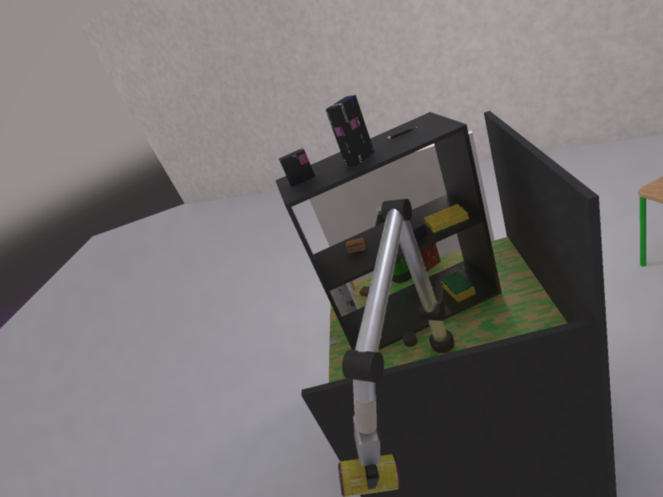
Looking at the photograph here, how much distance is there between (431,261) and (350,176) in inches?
26.39

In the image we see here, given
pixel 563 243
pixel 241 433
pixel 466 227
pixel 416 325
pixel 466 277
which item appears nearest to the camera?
pixel 563 243

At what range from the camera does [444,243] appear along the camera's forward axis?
6.891 feet

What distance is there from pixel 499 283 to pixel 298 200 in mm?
733

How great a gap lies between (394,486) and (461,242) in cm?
91.4

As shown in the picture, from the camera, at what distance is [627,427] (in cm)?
167.4

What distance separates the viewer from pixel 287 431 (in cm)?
223.6

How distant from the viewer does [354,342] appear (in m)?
1.47

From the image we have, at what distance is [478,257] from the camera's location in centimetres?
145.7

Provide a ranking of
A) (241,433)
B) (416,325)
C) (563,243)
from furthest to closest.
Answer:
(241,433)
(416,325)
(563,243)

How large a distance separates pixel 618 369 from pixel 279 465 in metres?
1.60

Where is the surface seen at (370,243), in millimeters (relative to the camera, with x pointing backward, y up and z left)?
(-1393, 15, -124)

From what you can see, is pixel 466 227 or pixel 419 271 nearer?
pixel 419 271

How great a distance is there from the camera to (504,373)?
109.0 cm

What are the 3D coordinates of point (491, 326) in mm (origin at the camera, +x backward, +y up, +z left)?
(-1328, -241, -491)

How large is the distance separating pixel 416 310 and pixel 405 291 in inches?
4.64

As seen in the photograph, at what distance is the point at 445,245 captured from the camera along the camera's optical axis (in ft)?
6.91

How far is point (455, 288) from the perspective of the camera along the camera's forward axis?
1.45 meters

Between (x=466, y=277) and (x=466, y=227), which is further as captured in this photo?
(x=466, y=277)

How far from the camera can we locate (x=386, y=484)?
2.890ft

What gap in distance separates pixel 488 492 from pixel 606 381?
1.778 feet

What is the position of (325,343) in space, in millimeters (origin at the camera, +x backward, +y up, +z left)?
(-2705, -595, 39)

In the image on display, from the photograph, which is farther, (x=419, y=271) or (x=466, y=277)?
(x=466, y=277)
